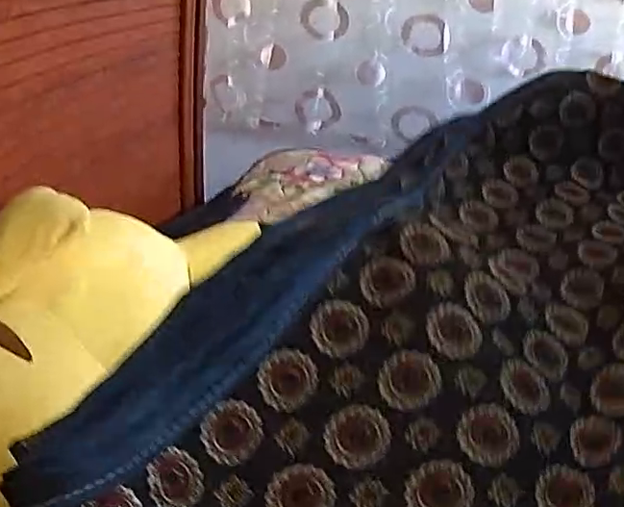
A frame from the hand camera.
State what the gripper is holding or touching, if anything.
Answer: No gripper is visible in the photo, and nothing is seen being held.
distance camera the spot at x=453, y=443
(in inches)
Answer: The estimated depth of the spot at x=453, y=443 from the camera is 5.1 inches.
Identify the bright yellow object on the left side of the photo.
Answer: It is a soft plush toy.
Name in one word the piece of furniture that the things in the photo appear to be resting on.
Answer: Bed
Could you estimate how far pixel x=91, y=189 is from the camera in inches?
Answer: Looking through the camera, pixel x=91, y=189 is about 28.6 inches away.
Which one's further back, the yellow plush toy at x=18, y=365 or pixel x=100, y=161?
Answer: Between the yellow plush toy at x=18, y=365 and pixel x=100, y=161, the more distant from the lens is pixel x=100, y=161.
